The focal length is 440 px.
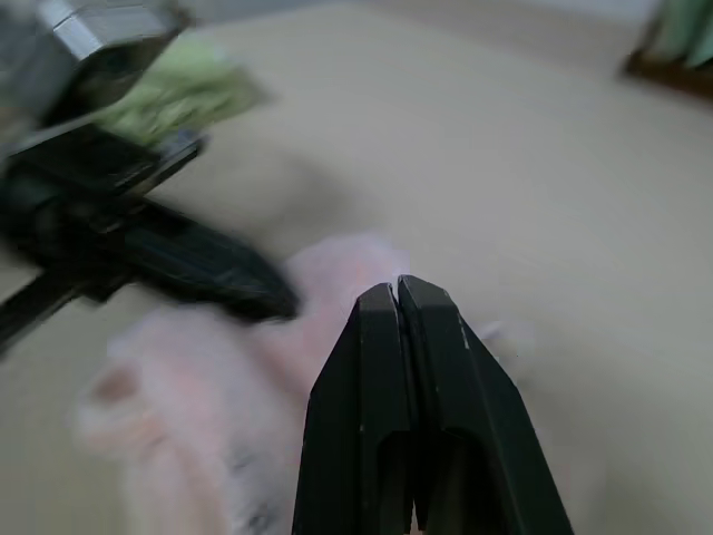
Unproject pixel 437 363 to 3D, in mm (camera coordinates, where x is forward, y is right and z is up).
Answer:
(66, 13, -15)

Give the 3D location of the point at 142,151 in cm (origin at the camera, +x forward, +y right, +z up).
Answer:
(15.9, -7.6, 4.2)

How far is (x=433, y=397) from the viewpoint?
62mm

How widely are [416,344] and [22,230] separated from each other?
0.446ft

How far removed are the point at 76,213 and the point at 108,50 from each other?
52mm

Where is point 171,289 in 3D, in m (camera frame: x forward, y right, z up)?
(0.146, -0.060, -0.007)

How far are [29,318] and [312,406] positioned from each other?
117 mm

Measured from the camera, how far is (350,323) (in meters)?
0.08

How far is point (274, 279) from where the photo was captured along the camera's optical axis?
149 mm

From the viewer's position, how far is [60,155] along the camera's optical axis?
0.14 m

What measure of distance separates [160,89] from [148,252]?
0.26m

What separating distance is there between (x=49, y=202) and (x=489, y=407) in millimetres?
142

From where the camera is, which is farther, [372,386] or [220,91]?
[220,91]

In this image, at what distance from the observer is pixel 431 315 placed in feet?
0.25

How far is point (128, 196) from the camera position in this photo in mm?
147

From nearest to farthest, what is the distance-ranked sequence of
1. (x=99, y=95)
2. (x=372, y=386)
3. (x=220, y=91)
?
(x=372, y=386), (x=99, y=95), (x=220, y=91)

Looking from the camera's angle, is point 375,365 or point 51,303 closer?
point 375,365

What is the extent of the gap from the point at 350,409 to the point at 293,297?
8.8 centimetres

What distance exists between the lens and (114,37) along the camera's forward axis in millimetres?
118

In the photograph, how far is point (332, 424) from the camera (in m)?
0.06

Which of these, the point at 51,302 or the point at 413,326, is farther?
the point at 51,302

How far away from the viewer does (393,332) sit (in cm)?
7.3

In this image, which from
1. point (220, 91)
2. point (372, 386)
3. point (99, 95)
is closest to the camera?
point (372, 386)
